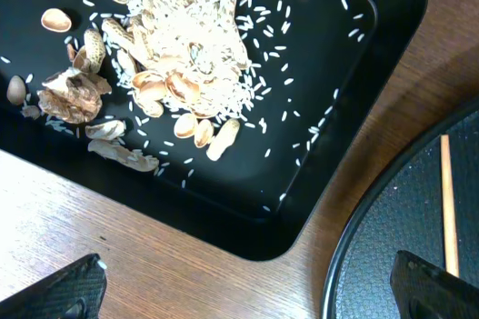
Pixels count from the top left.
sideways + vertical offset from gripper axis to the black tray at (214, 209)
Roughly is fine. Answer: Left by 1 inch, down by 2 inches.
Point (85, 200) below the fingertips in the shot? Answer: No.
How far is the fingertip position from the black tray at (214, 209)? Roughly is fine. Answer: Around 5 inches.
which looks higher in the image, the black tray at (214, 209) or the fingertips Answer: In the image, the black tray at (214, 209) appears higher than the fingertips.
